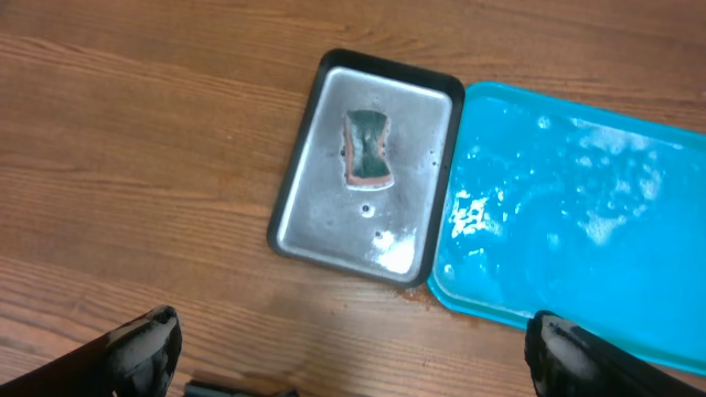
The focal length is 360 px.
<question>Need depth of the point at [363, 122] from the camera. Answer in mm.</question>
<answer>437 millimeters</answer>
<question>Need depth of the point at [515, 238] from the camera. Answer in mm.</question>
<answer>439 millimeters</answer>
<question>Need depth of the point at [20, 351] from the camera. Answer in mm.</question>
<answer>385 millimeters</answer>
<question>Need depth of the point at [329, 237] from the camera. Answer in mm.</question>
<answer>426 millimeters</answer>
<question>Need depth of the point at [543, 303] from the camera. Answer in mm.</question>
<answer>421 millimeters</answer>
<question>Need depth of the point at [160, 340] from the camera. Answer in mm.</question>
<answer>86 millimeters</answer>
